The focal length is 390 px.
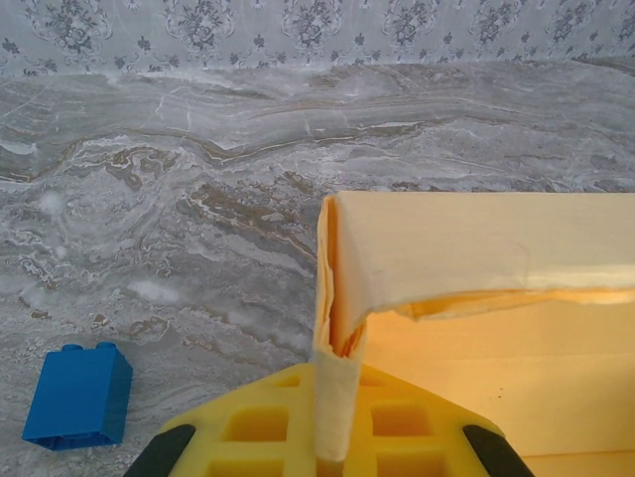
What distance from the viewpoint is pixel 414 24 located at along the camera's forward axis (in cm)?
44.8

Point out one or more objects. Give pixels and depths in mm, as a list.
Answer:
- blue block (78, 395): 177 mm

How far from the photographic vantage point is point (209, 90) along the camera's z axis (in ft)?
1.244

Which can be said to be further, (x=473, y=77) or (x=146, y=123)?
(x=473, y=77)

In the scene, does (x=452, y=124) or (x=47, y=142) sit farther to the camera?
(x=452, y=124)

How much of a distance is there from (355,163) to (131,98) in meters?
0.217

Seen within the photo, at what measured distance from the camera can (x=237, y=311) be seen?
24.5 cm

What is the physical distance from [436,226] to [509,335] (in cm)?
6.2

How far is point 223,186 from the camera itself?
1.006ft

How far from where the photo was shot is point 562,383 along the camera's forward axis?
4.75 inches

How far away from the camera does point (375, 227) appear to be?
6.5 centimetres

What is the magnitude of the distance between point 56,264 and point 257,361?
146 mm

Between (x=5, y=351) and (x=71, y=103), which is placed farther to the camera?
(x=71, y=103)

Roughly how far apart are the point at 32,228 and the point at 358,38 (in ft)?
1.224

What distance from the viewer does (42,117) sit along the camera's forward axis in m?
0.329

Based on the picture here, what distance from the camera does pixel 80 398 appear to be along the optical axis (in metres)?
0.176

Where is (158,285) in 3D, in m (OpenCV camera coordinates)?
(-0.105, 0.030, 0.249)

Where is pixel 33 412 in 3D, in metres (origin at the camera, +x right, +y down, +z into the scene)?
(-0.128, 0.077, 0.170)
